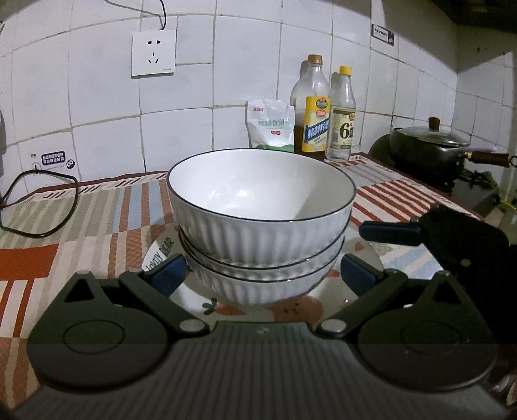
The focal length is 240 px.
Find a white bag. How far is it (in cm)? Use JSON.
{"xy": [270, 120], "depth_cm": 51.8}
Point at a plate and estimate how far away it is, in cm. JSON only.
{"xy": [331, 295], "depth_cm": 18.7}
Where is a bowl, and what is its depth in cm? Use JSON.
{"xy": [250, 207], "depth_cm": 19.8}
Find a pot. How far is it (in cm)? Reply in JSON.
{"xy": [435, 153], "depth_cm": 50.1}
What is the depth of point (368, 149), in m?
0.719
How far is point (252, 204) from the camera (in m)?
0.198
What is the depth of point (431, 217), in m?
0.158
